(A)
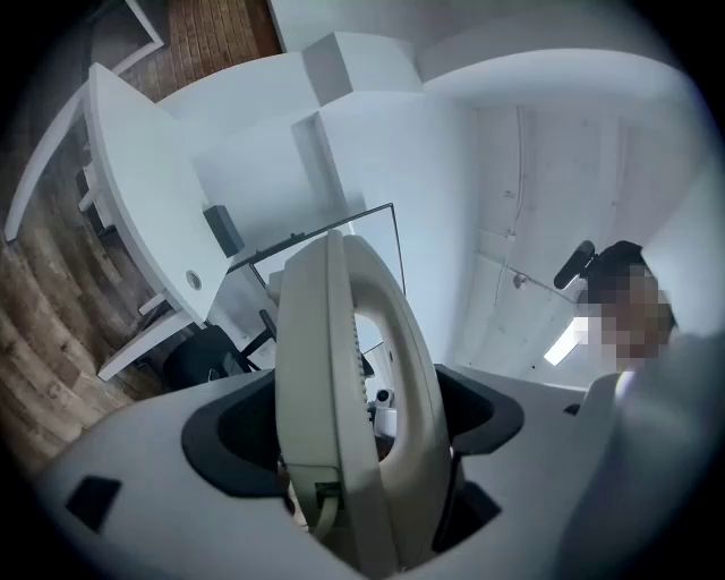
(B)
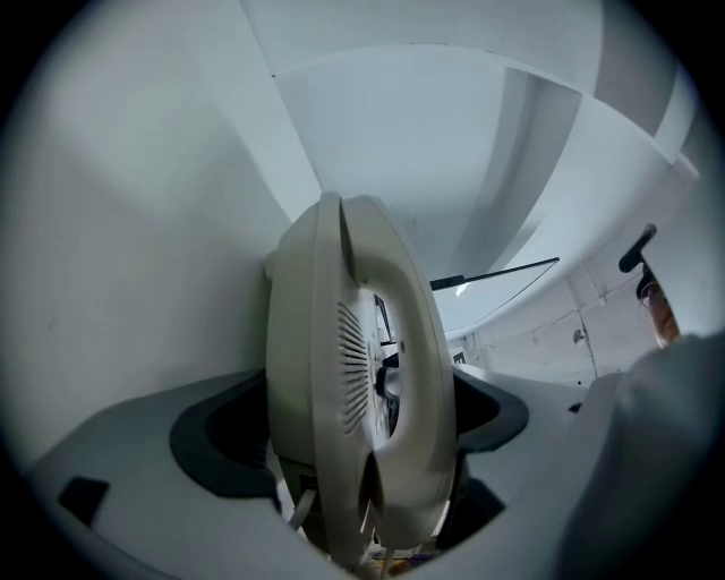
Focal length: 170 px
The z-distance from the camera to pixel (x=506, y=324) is 2613 mm.
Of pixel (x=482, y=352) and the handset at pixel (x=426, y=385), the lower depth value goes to the handset at pixel (x=426, y=385).
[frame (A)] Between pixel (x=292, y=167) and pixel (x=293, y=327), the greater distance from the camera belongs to pixel (x=292, y=167).
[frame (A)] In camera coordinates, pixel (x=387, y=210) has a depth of 997 mm.
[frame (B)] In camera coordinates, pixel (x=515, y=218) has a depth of 539 mm.
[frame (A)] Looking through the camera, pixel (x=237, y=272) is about 1039 mm away.
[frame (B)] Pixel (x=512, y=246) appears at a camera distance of 641 mm.
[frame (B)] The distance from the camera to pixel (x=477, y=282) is 616 mm.
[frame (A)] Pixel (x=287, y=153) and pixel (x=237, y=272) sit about 844 mm from each other.
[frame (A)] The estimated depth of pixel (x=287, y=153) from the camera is 835 mm.
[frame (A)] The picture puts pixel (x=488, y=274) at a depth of 1956 mm.
